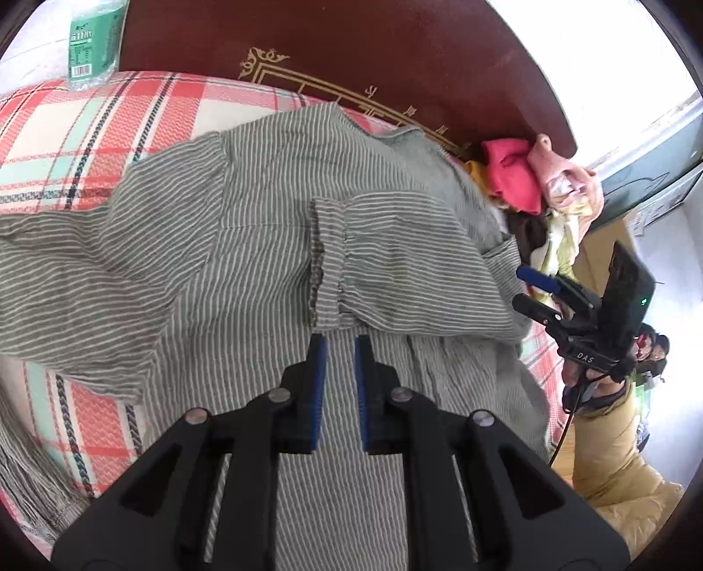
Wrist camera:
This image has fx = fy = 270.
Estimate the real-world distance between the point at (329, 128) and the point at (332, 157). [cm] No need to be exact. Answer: Approximately 3 centimeters
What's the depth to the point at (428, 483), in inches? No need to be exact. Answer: Approximately 2 inches
